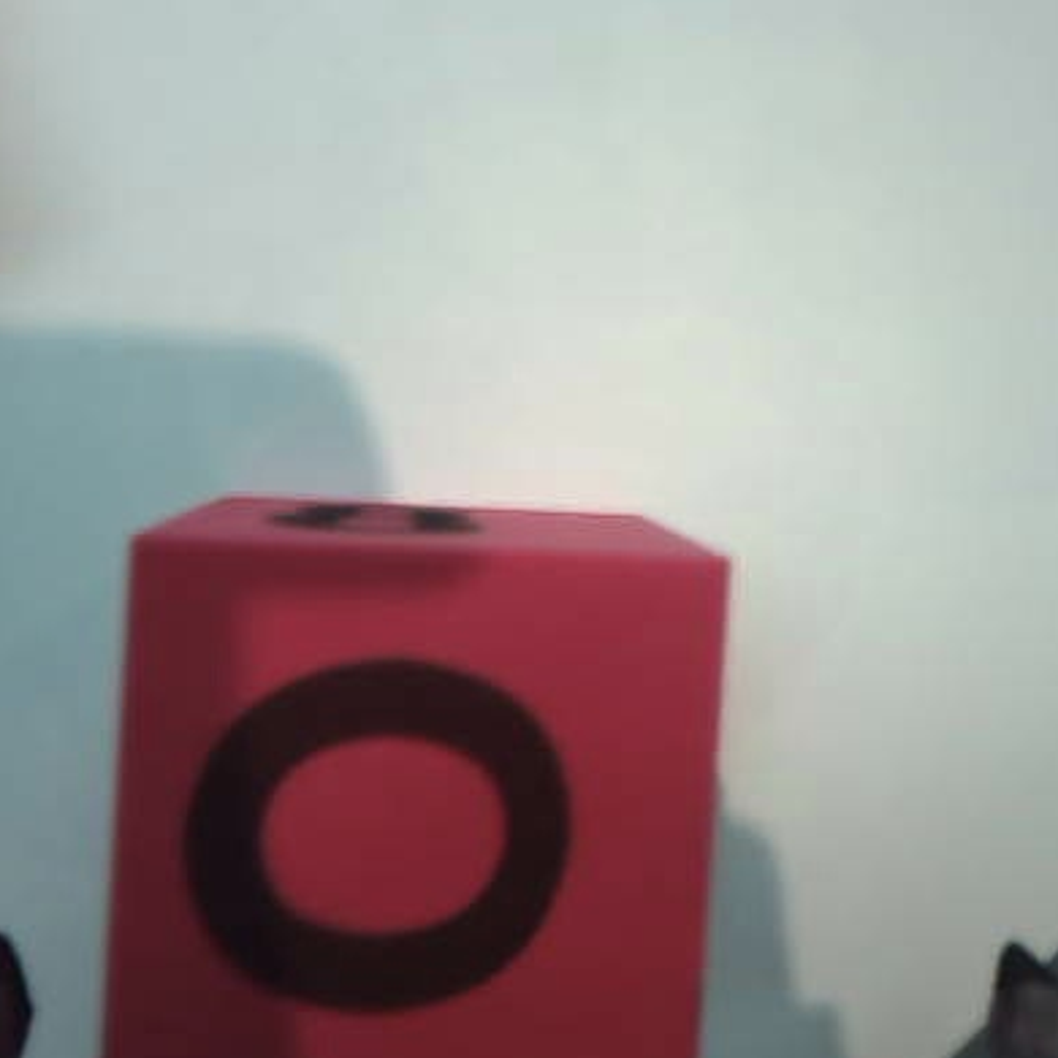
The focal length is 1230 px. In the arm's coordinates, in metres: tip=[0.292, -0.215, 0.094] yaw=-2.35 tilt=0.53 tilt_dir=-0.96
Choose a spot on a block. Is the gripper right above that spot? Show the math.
Block: at (416, 760)
Going straight down, the gripper lands at: (500, 942)
Gap right in the image ≈ -0.008 m
Gap up in the image ≈ 0.016 m
Image right, in the arm's axes = (cos(yaw), sin(yaw)) = (cos(-2.35), sin(-2.35)) = (-0.703, -0.711)
Image up, in the arm's axes = (-sin(yaw), cos(yaw)) = (0.711, -0.703)
Move = gap right × image right + gap up × image up = -0.008 × (-0.703, -0.711) + 0.016 × (0.711, -0.703) = (0.017, -0.006) m
Goal = tip + move = (0.292, -0.215) + (0.017, -0.006) = (0.309, -0.221) m
Distance to move = √(0.017² + (-0.006)²) = 0.018 m
Lined up (within 0.02 m)? 0.018 < 0.02, so yes
